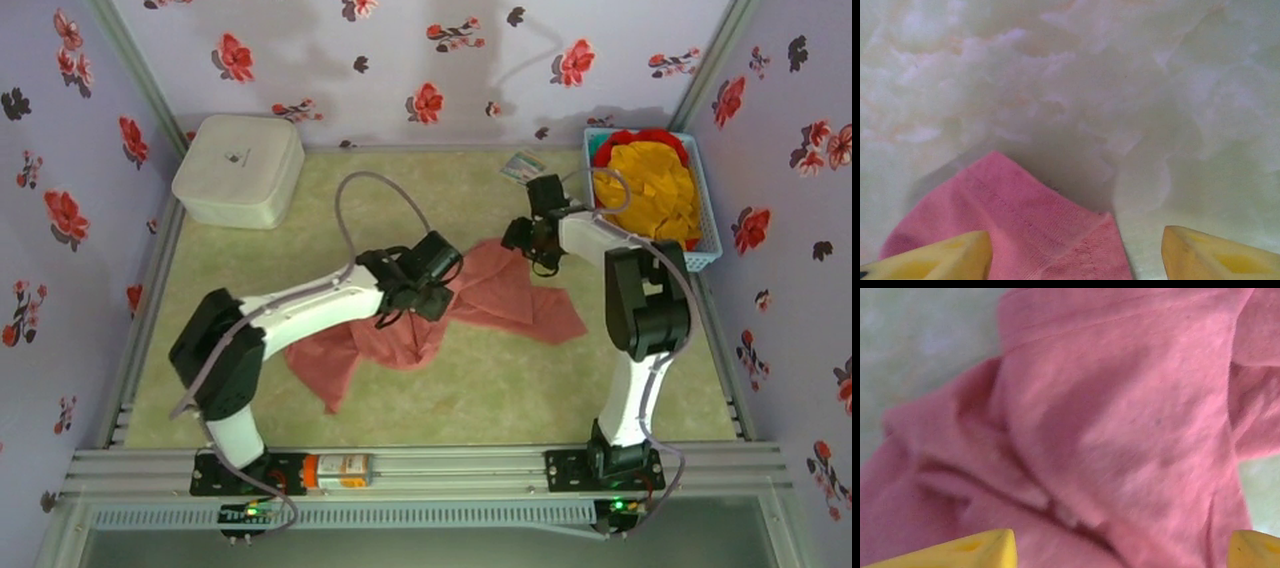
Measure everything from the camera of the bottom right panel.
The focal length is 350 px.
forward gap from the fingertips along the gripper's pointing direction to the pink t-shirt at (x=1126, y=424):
0.070 meters
